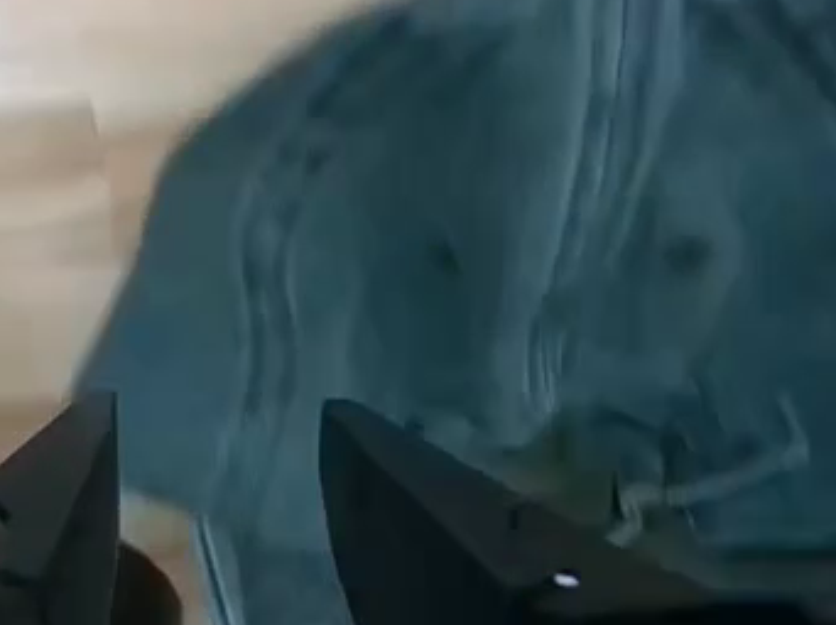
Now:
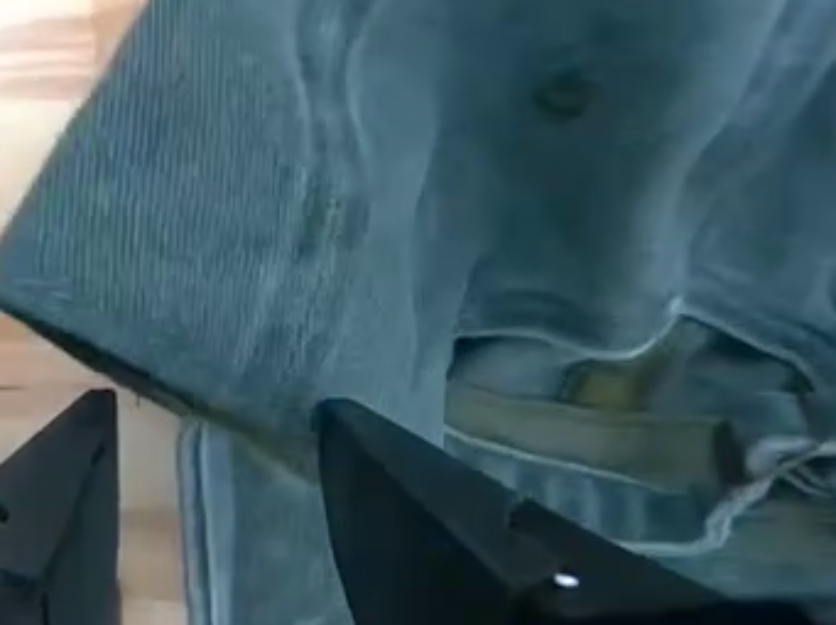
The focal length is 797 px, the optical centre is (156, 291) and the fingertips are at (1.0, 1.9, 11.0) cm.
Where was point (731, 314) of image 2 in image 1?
[610, 397]
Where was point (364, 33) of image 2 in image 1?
[297, 232]
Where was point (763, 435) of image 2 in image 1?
[632, 482]
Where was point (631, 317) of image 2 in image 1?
[508, 417]
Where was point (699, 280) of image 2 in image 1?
[576, 376]
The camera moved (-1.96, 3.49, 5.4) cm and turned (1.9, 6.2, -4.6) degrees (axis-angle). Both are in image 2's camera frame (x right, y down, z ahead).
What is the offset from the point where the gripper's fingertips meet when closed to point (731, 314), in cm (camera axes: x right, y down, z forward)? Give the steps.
In image 1: (610, 397)
Lens distortion: small
Without the rotation = (610, 397) rotated by (-1.9, -6.2, 4.6) degrees = (494, 449)
Disparity in x = 494 - 731 = -237 px
Pixels from centre = 494 - 156 = 338 px
Depth = (focal length × move right - pixels from centre × move ahead) / disparity = (797 × (-1.96) - 338 × 5.4) / (-237) = (-1562.12 - 1825.2) / (-237) = -3387.32 / (-237) = 14.3 cm
Right of the camera ≈ 10.5 cm
Down from the camera ≈ 0.4 cm
Offset = (right, down, depth) - fingertips = (10.5, 0.4, 14.3) - (1.0, 1.9, 11.0) = (9.5, -1.5, 3.3) cm
Would closing now pinch that exact spot? no
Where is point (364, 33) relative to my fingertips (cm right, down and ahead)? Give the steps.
In image 1: (297, 232)
Lens distortion: small
Without the rotation = (297, 232) rotated by (-1.9, -6.2, 4.6) degrees = (212, 267)
Disparity in y = 267 - 33 = 234 px
Pixels from centre = 267 - 291 = -24 px
Depth = (focal length × move down - pixels from centre × move ahead) / disparity = (797 × 3.49 - (-24) × 5.4) / 234 = (2781.53 - (-129.6)) / 234 = 2911.13 / 234 = 12.4 cm
Right of the camera = (x - centre x) × depth / focal length = (364 - 156) × 12.4 / 797 = 3.2 cm
Down from the camera = (y - centre y) × depth / focal length = (33 - 291) × 12.4 / 797 = -4.0 cm
Offset = (right, down, depth) - fingertips = (3.2, -4.0, 12.4) - (1.0, 1.9, 11.0) = (2.2, -5.9, 1.4) cm
Would closing now pinch that exact spot? no
